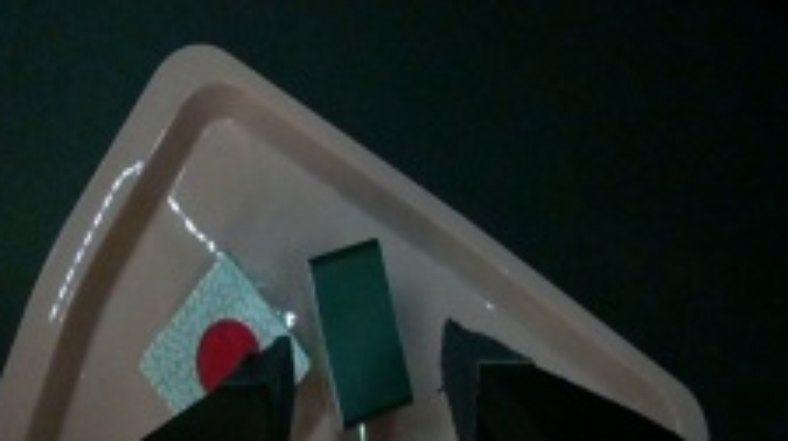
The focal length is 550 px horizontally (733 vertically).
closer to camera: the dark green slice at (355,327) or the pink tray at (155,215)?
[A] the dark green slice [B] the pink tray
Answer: [A]
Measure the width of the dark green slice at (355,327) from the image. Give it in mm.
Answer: 20 mm
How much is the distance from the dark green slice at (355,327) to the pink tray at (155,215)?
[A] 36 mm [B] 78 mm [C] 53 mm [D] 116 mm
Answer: [B]
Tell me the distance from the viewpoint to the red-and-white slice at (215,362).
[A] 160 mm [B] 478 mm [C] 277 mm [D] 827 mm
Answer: [A]
